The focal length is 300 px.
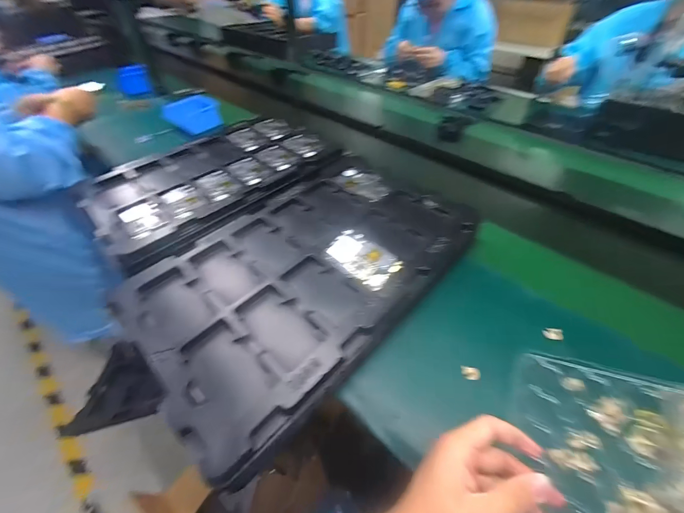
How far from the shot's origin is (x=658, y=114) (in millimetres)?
840

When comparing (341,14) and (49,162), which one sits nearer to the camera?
(49,162)

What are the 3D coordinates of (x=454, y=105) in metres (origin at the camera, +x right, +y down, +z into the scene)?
(0.399, -0.534, 1.053)

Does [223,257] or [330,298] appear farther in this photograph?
[223,257]

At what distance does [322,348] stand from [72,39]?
6.885 ft

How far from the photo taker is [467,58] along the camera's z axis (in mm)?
1300

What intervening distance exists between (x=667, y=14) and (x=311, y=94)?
1292 millimetres

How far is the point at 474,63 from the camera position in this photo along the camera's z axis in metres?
1.303

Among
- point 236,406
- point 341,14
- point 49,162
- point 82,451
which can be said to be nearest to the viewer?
point 236,406

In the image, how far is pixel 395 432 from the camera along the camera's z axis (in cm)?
36.8

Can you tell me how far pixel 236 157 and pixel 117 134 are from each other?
550 millimetres

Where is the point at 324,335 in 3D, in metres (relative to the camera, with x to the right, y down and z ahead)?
(-0.024, 0.107, 0.405)

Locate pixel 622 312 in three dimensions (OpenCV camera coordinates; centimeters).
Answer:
(48.1, 9.6, 51.1)

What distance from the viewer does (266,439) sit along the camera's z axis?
0.330m

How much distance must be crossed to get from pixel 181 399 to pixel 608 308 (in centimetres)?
68.2

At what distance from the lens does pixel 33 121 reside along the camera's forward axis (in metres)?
0.692

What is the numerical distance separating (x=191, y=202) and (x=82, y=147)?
38.9cm

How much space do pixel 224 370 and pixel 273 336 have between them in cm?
7.3

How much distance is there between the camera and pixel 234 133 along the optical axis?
0.866 meters

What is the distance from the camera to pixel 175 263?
504 mm

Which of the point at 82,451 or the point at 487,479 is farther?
the point at 82,451

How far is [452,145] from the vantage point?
92.9 centimetres

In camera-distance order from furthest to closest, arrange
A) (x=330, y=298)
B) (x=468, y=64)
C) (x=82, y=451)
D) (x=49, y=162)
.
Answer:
(x=468, y=64), (x=82, y=451), (x=49, y=162), (x=330, y=298)
